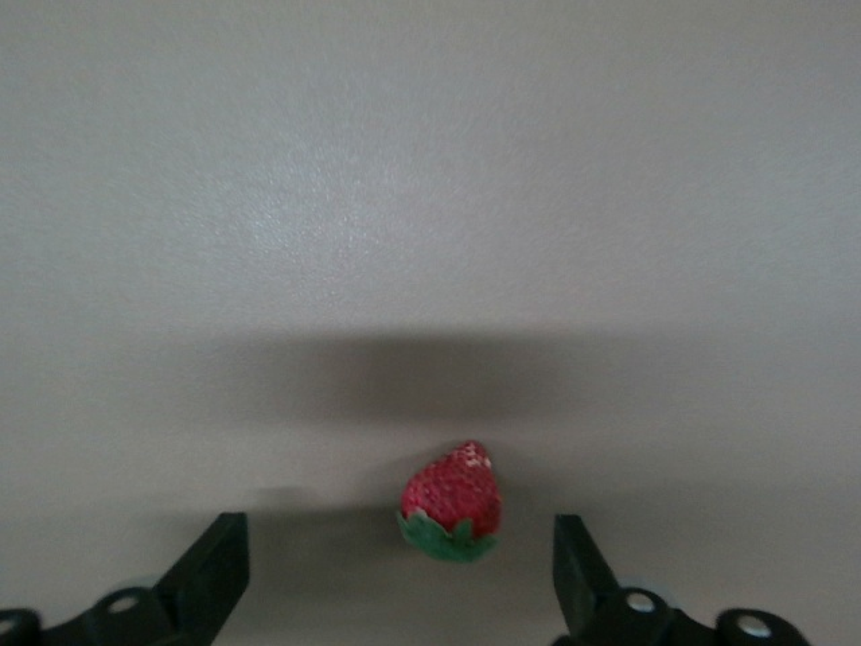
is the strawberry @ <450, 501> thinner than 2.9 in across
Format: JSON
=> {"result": true}
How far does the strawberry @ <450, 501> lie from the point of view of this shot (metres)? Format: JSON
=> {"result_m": 0.152}
